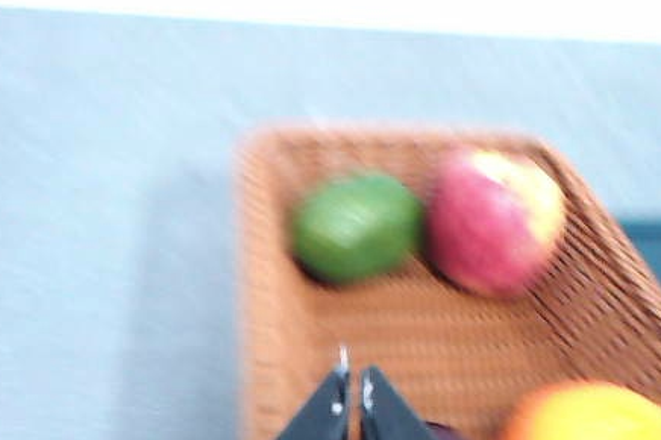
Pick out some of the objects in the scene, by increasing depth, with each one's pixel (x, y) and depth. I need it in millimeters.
- red and yellow apple: [496, 220]; 348 mm
- green avocado: [366, 225]; 353 mm

